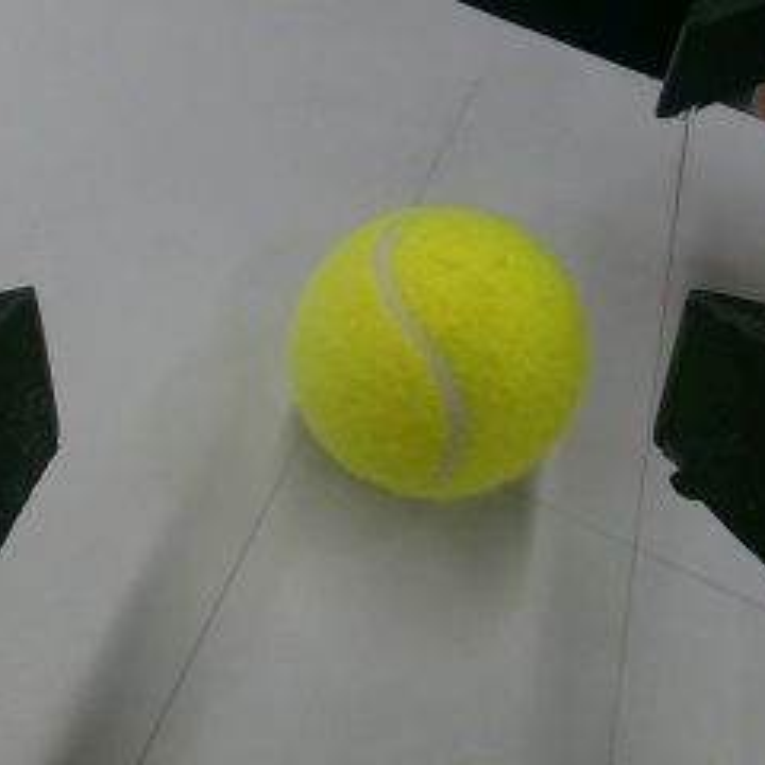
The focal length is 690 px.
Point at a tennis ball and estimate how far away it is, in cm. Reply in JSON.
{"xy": [438, 342], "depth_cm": 13.1}
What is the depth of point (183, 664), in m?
0.14
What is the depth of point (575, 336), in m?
0.14
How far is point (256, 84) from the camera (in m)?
0.27
